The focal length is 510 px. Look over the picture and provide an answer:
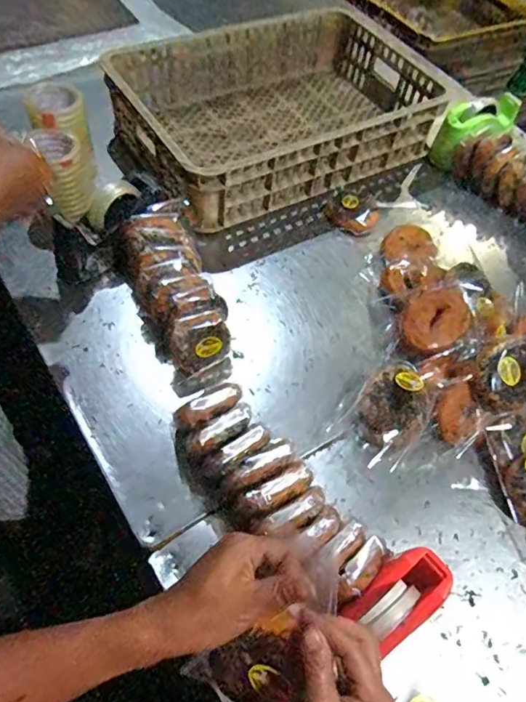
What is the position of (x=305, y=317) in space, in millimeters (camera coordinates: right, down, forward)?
(74, -57, 890)

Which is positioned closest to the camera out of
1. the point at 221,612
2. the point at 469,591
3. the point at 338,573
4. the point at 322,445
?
the point at 221,612

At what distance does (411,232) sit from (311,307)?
25.3 centimetres

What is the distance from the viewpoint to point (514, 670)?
596 millimetres

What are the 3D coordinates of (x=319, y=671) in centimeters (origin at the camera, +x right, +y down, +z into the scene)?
(4.0, 22.9, 35.3)

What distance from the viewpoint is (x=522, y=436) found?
29.31 inches

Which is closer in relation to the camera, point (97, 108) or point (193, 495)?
point (193, 495)

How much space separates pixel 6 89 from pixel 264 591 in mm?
1277

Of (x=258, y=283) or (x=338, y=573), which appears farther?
(x=258, y=283)

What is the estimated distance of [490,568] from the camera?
66.1cm

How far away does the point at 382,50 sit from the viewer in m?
1.226

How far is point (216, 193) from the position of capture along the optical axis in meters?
0.905

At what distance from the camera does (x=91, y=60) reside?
4.228 feet

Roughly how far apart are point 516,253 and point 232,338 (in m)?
0.661

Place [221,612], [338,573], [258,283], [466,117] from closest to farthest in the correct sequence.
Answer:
1. [221,612]
2. [338,573]
3. [258,283]
4. [466,117]

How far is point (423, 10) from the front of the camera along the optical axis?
1.804m

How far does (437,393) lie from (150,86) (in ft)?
3.051

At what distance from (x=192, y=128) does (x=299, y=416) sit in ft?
2.273

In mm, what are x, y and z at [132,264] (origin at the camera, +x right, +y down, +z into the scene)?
(-208, -137, 829)

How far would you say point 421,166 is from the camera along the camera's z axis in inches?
45.56

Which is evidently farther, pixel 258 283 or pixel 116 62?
pixel 116 62

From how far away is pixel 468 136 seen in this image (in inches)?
43.06

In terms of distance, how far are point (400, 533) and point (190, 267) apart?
0.500 meters
